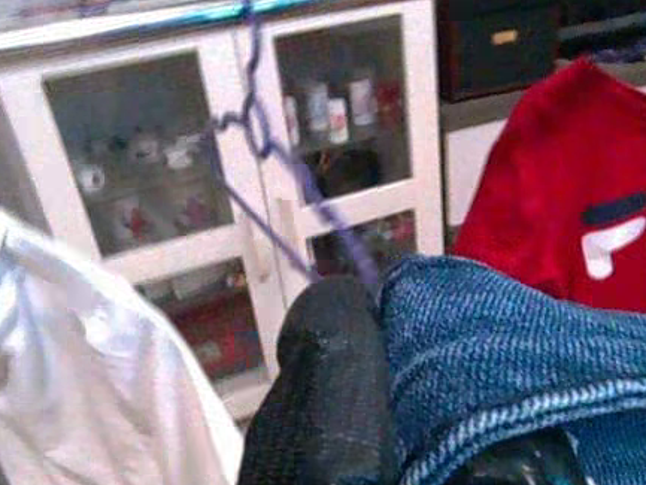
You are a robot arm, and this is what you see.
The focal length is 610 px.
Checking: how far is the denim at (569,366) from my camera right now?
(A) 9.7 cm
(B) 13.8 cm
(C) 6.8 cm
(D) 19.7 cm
C

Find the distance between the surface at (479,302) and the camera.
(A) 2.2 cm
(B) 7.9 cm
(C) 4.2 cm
B

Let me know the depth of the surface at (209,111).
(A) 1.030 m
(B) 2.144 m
A

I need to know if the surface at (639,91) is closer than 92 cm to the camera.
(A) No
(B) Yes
B

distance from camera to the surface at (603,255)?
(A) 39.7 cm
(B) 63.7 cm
B

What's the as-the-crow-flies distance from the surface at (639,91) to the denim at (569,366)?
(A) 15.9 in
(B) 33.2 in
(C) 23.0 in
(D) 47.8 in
C

